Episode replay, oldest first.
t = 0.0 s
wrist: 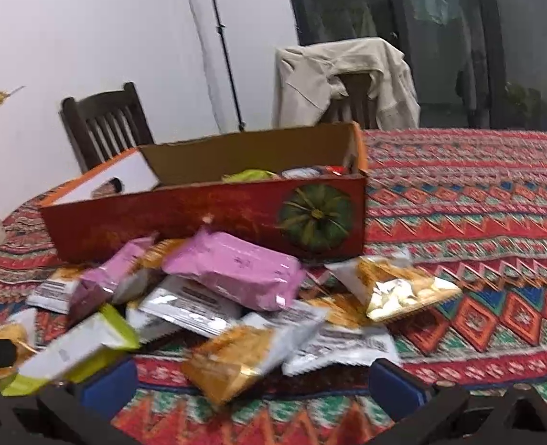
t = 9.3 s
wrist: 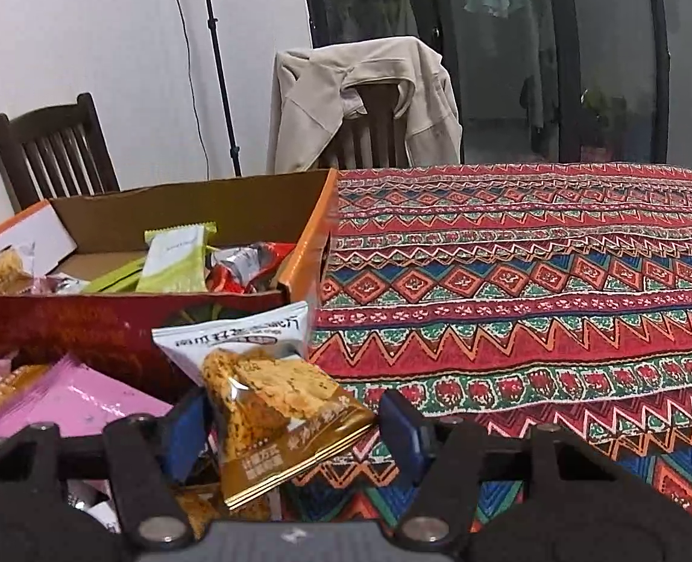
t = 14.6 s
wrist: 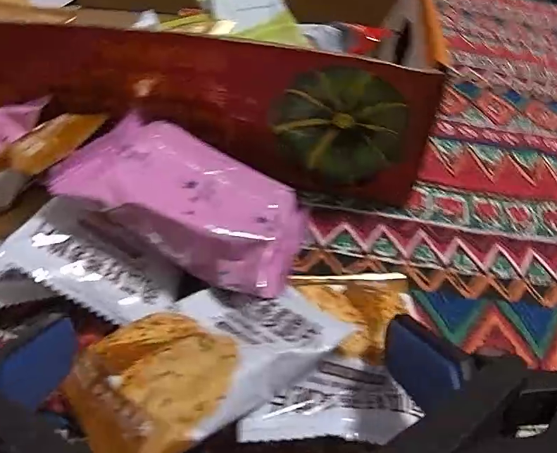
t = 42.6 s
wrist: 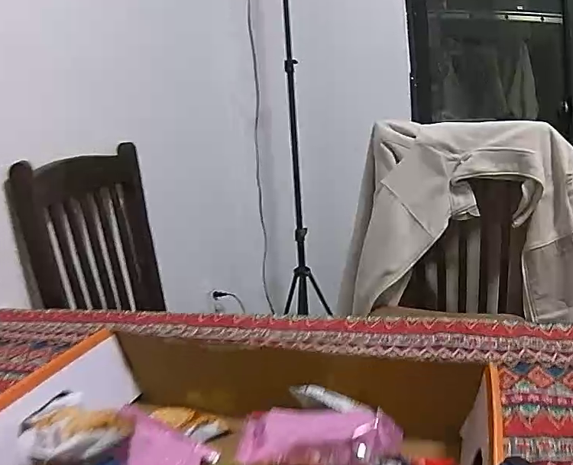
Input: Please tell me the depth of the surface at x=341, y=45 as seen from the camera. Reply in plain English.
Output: The distance from the camera to the surface at x=341, y=45 is 182.2 cm.
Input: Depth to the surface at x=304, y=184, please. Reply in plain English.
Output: In this image, the depth of the surface at x=304, y=184 is roughly 189.2 cm.
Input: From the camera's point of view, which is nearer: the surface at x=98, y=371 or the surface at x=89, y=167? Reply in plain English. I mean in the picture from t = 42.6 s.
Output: Between the surface at x=98, y=371 and the surface at x=89, y=167, the one more in the foreground is the surface at x=98, y=371.
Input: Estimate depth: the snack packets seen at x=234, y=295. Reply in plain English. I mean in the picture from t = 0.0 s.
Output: Measured from the camera, the snack packets seen at x=234, y=295 are 22.1 cm away.
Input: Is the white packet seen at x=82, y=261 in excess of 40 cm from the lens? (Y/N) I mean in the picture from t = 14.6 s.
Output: N
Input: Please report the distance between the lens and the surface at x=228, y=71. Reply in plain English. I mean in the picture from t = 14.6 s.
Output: Judging by eye, the surface at x=228, y=71 is 20.7 cm from the camera.
